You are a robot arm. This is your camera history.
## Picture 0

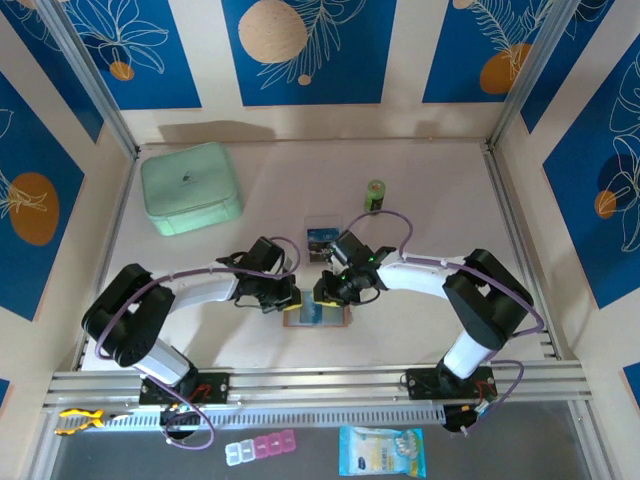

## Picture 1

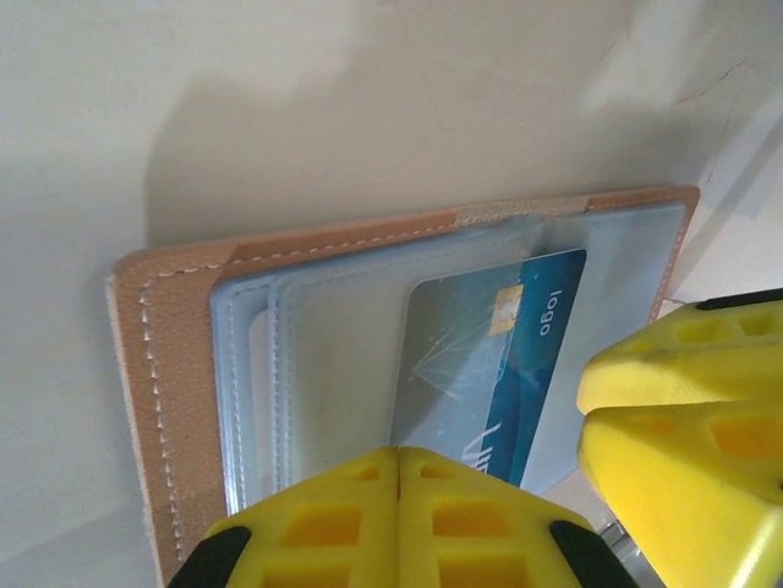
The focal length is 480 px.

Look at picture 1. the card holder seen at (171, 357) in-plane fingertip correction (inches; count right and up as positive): [-1.3, 1.4]
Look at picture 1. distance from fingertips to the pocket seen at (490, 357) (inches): 1.2
